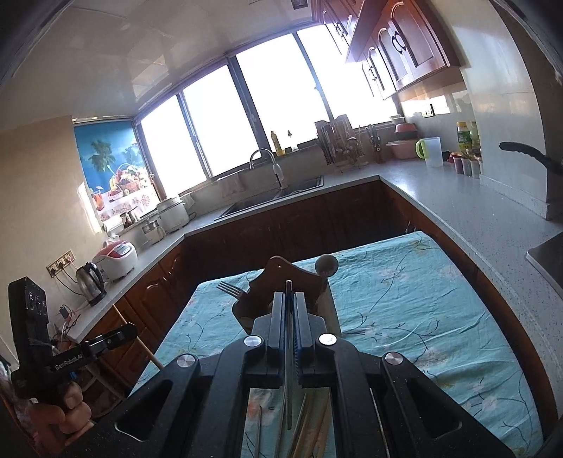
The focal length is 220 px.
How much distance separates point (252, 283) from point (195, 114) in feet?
7.20

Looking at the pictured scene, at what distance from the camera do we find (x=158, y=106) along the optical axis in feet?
5.78

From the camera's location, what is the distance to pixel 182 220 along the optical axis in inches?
72.70

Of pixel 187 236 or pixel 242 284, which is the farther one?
pixel 187 236

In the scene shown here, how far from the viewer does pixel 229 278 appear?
2.385ft

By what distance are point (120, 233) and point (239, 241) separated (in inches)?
42.97

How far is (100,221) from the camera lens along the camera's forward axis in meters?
1.31

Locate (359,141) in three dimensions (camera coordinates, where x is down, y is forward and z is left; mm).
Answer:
(-735, 1405, -541)

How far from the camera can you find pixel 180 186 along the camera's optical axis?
2.18 m

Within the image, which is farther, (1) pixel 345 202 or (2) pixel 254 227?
(2) pixel 254 227

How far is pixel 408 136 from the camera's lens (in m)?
1.27

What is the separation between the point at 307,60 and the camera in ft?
4.74

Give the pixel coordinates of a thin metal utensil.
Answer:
(289, 370)

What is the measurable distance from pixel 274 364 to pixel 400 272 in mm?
474

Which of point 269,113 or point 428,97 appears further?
point 269,113

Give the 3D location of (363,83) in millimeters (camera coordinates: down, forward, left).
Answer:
(-1343, 1391, -655)

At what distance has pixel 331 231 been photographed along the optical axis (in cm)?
134.8

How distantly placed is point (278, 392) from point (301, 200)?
3.668ft
